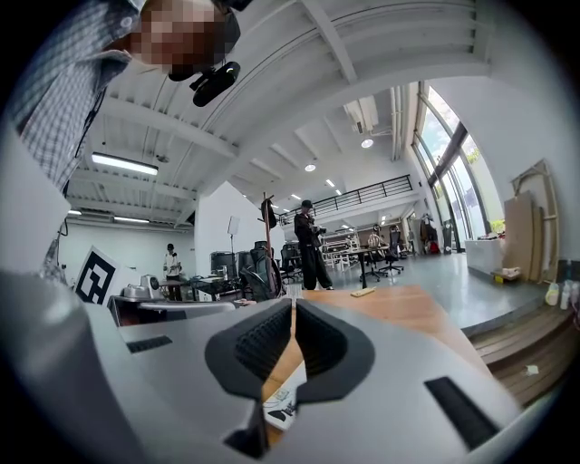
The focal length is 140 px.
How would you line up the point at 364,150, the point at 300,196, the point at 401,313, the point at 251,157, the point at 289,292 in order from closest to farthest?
the point at 401,313
the point at 289,292
the point at 251,157
the point at 364,150
the point at 300,196

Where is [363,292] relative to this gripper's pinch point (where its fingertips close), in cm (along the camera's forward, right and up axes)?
(71.2, 48.2, -34.7)

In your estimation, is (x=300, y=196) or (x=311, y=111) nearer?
(x=311, y=111)

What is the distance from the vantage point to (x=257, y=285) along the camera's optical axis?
3.503 ft

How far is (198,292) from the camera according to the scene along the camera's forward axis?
7.690 feet

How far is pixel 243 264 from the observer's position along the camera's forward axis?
3562mm

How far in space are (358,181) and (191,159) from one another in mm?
5989

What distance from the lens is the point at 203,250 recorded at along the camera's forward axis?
2814mm

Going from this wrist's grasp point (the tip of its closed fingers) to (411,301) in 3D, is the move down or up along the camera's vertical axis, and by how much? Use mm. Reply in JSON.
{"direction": "down", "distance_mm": 285}

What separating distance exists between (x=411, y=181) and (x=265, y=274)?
20.865 ft

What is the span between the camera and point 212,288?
1.44 meters

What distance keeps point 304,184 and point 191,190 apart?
15.882 feet

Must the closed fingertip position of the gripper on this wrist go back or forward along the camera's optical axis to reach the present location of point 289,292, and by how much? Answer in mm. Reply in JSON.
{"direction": "forward", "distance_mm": 710}

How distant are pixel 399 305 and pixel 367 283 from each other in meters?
2.26

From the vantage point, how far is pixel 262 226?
4891 millimetres

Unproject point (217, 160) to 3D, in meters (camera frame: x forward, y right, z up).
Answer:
(2.159, -1.395, 1.322)

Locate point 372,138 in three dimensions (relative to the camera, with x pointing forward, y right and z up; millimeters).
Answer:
(4177, 3004, 3603)

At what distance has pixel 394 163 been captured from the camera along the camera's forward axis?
4597 mm

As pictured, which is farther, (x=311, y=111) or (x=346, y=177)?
(x=346, y=177)

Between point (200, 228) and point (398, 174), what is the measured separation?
712.0cm

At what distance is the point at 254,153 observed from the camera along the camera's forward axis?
1877 mm

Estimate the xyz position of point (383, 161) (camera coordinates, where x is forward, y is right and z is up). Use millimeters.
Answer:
(4793, 3836, 3007)

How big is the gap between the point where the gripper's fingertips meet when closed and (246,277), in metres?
1.27

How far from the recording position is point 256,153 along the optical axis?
1891 millimetres

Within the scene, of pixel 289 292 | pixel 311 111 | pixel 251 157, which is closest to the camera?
pixel 289 292

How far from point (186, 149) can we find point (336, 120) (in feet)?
14.44

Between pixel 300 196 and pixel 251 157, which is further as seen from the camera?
pixel 300 196
